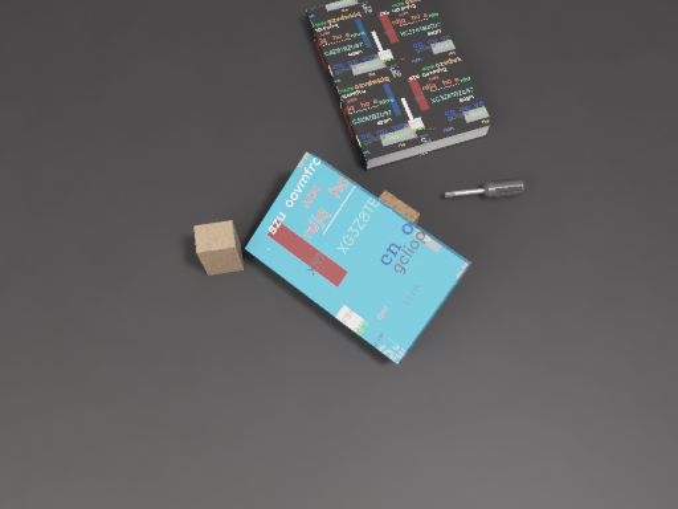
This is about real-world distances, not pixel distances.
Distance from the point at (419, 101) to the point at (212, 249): 267 millimeters
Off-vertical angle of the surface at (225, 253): 2 deg
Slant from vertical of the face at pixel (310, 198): 62 deg
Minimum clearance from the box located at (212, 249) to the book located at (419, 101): 147 millimeters
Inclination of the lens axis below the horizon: 68 deg
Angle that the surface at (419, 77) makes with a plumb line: 90 deg
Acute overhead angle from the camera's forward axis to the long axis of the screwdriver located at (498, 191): 81 deg
